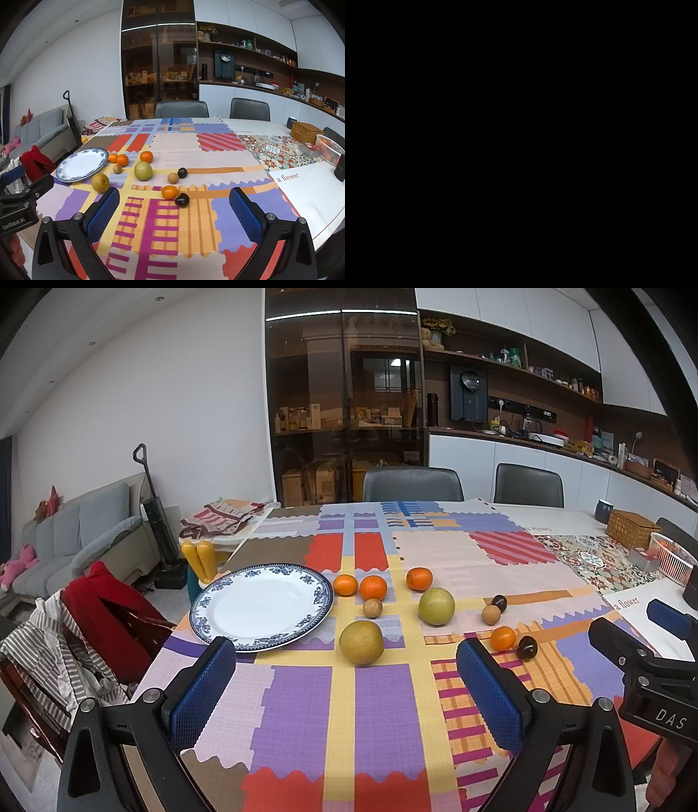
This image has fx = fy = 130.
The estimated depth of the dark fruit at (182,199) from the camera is 0.248 meters.
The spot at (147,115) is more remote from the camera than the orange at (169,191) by 1.283 meters.
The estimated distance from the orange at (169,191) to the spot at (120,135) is 0.460 meters.
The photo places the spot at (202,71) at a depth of 1.355 meters.
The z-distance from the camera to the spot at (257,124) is 0.751 meters.
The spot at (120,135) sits 0.616 meters from the camera.
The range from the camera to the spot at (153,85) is 1.402 meters.
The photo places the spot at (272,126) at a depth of 0.720 meters.
